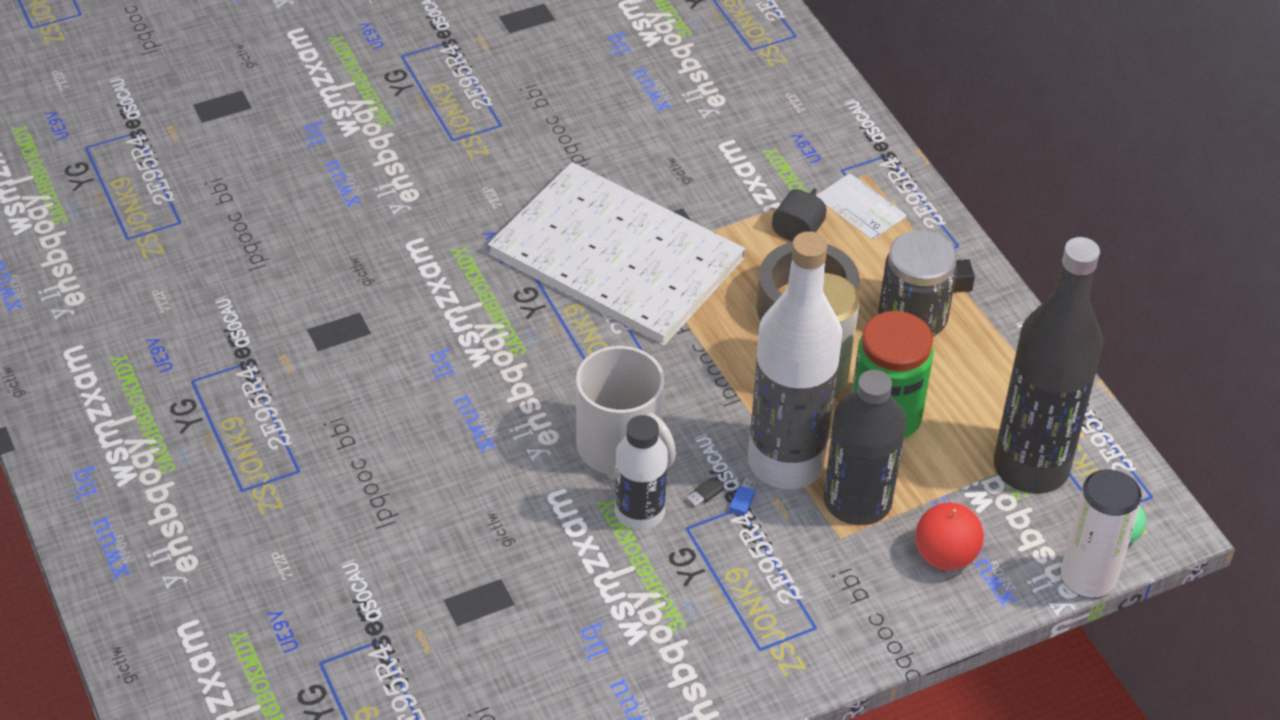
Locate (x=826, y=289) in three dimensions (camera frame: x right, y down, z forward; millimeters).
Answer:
(181, -68, 2260)

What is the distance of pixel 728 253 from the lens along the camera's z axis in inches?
95.96

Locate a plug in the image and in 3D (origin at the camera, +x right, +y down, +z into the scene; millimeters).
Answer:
(799, 214), at (167, -153, 2442)

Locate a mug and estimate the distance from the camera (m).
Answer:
(616,390), 2.286 m

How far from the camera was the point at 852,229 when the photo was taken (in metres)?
2.485

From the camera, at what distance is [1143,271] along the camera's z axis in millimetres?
2837

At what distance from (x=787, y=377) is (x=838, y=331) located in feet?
0.206

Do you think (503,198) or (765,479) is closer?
(765,479)

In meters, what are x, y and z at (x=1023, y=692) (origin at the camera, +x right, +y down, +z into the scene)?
(0.532, 0.461, 3.230)

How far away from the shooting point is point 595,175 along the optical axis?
2.510m

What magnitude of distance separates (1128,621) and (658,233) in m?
1.077

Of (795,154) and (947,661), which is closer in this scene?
(947,661)

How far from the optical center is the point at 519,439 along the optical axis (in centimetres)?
228.6

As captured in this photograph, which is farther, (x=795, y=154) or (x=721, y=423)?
(x=795, y=154)

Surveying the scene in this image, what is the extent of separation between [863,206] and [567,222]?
32.1cm

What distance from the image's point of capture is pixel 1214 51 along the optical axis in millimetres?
2549

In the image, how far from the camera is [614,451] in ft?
7.319

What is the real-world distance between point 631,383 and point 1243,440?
86.4 centimetres

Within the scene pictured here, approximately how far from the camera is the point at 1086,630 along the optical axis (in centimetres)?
329.3
